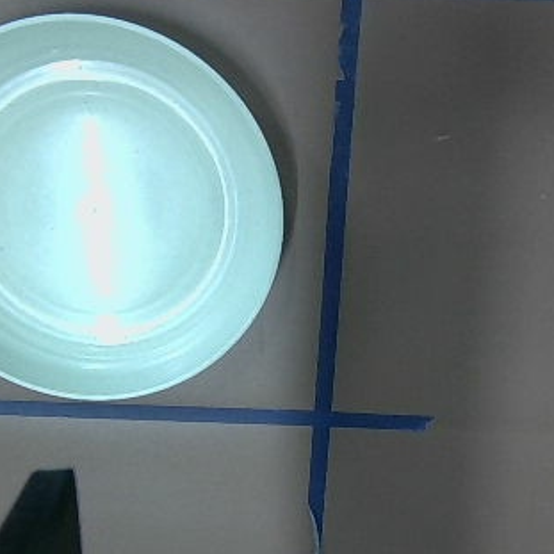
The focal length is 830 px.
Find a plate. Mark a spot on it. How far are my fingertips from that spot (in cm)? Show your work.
Where the fingertips would meet: pixel (326, 486), depth ≈ 15.9 cm
Plate: pixel (84, 187), depth ≈ 42.8 cm
Ahead = object depth - fingertip depth = 42.8 - 15.9 = 26.9 cm
Right of the fingertips ≈ -10.5 cm
Down from the fingertips ≈ -8.8 cm
Distance = √(ahead² + right² + down²) = √(26.9² + (-10.5)² + (-8.8)²) = 30.2 cm
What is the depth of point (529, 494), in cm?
49.3
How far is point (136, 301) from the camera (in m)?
0.447
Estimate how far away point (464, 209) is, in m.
0.436
